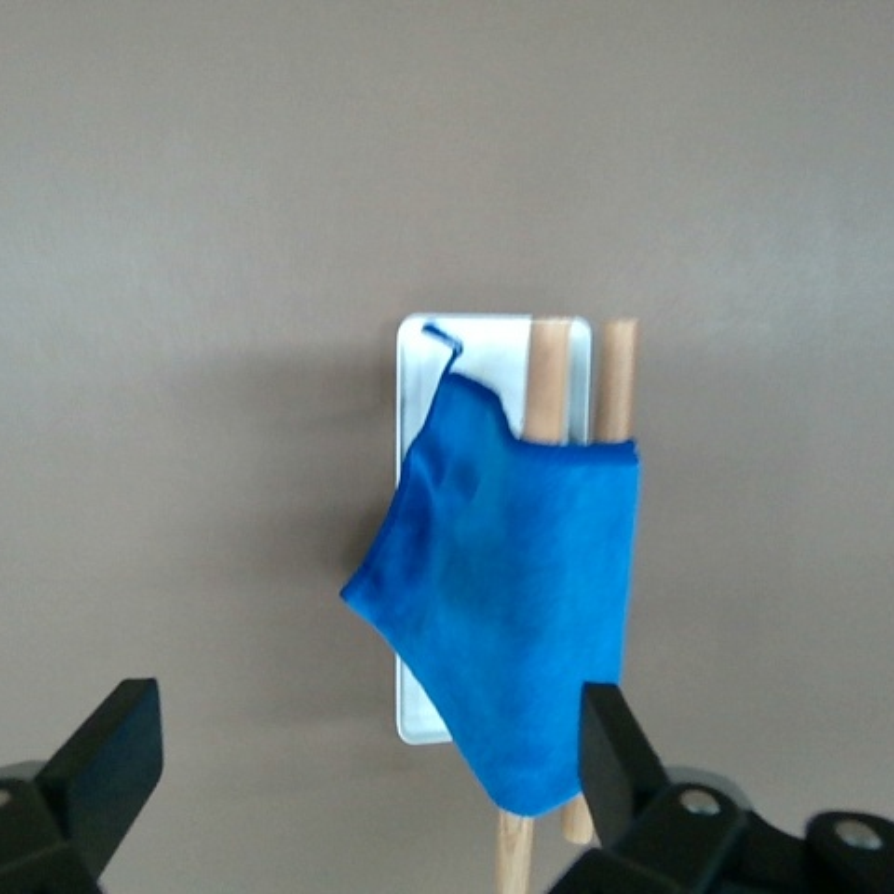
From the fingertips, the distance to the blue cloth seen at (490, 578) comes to 13.1 centimeters.
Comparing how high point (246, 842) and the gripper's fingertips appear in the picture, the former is lower.
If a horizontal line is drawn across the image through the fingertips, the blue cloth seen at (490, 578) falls above it.
